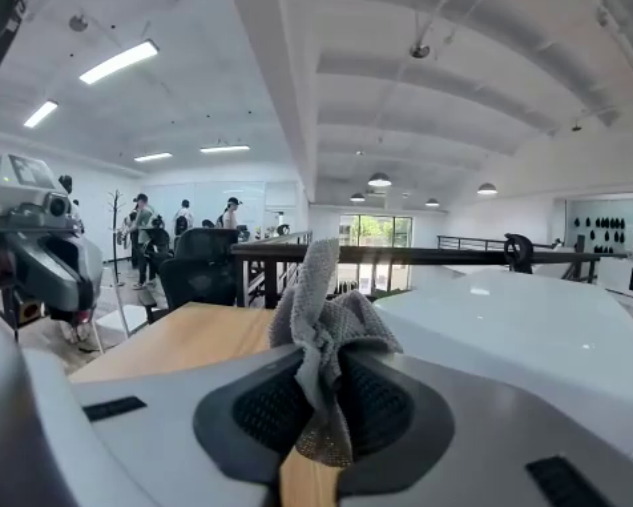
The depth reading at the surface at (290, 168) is 525cm.
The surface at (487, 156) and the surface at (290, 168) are 555cm apart.
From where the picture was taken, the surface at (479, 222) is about 498cm away.
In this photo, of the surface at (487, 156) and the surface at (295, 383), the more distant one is the surface at (487, 156).
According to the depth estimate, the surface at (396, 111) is 336cm from the camera.
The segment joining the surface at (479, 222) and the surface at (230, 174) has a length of 751cm.
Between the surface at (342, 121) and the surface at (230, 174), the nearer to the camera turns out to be the surface at (342, 121).
